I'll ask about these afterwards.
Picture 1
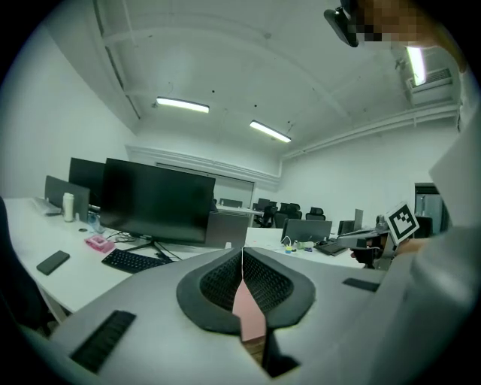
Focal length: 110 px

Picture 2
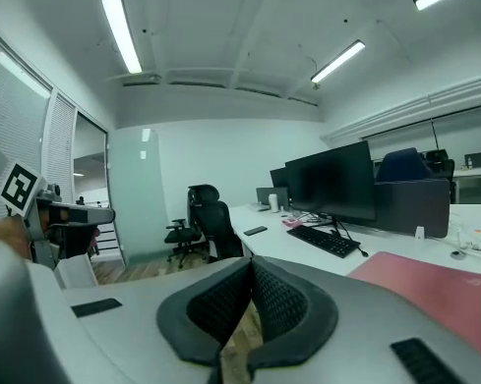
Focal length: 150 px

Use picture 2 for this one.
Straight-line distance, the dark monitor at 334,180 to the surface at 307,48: 3.04m.
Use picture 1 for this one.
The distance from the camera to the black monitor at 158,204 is 0.49m.
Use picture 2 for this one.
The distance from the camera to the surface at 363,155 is 0.51m.
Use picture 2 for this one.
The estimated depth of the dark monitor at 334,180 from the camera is 0.69m.
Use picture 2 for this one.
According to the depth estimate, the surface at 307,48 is 1.94m from the camera.
